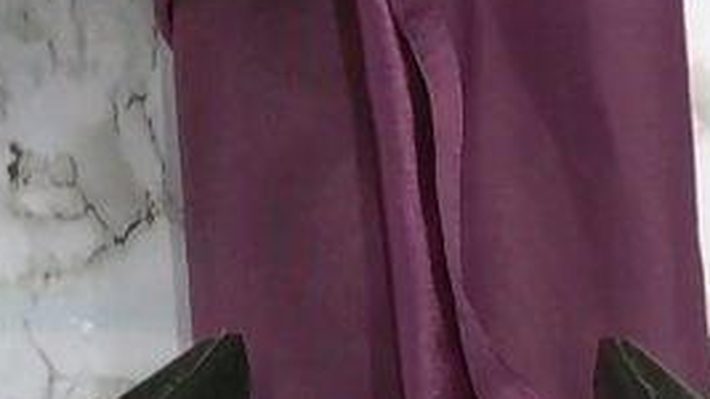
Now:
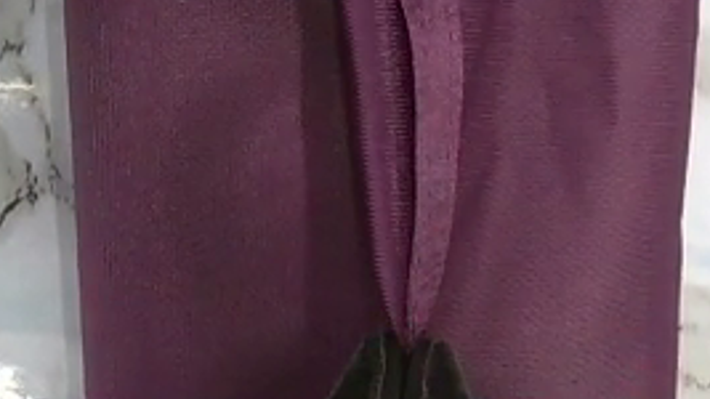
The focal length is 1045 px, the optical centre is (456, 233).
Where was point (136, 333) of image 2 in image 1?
[232, 330]
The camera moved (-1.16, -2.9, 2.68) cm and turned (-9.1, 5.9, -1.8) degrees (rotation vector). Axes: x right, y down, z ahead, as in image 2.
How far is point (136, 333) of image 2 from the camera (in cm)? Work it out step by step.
Match in image 1: (232, 330)
Lens distortion: small
Without the rotation = (232, 330) rotated by (9.1, -5.9, 1.8) degrees = (116, 155)
Shift in y = 155 - 333 = -178 px
Pixels from centre = 155 - 233 = -78 px
Depth = (focal length * move down - pixels from centre * move ahead) / shift = (1045 * (-2.9) - (-78) * 2.68) / (-178) = (-3030.5 - (-209.04)) / (-178) = -2821.46 / (-178) = 15.9 cm
